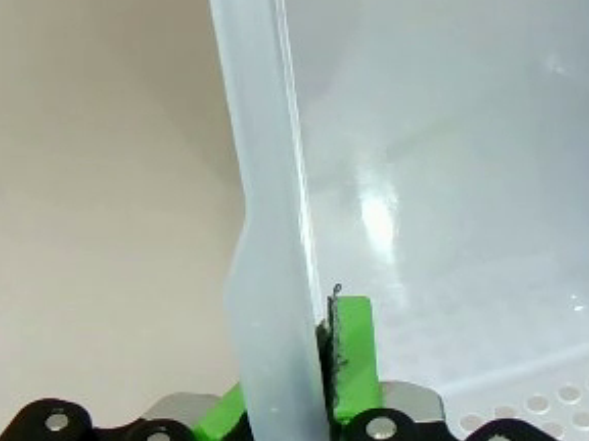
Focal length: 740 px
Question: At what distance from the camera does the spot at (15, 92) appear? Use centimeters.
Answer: 24.1 cm

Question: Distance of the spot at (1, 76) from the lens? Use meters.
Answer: 0.237 m

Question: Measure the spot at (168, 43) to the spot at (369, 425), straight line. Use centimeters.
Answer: 15.4 cm

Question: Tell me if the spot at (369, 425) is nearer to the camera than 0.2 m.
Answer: yep

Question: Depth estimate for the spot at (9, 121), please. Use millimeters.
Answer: 248 mm

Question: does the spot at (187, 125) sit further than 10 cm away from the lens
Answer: yep

